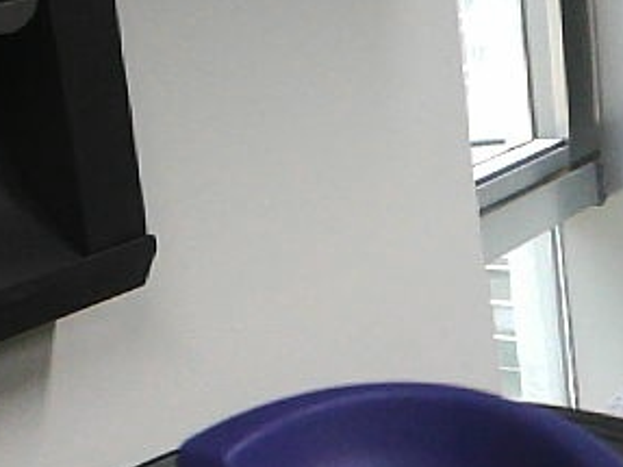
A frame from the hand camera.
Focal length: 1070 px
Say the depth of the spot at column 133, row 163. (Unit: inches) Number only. 17.8
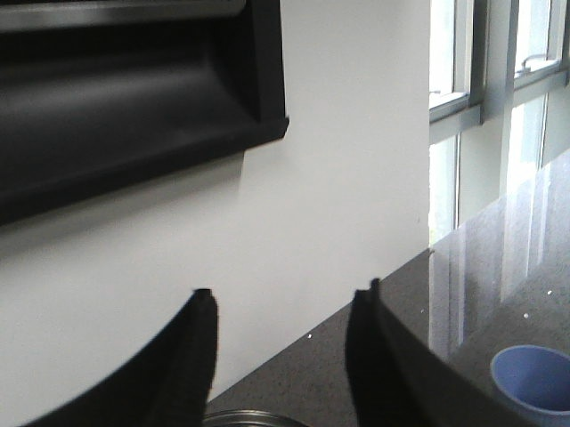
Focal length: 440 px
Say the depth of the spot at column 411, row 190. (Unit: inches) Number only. 29.2
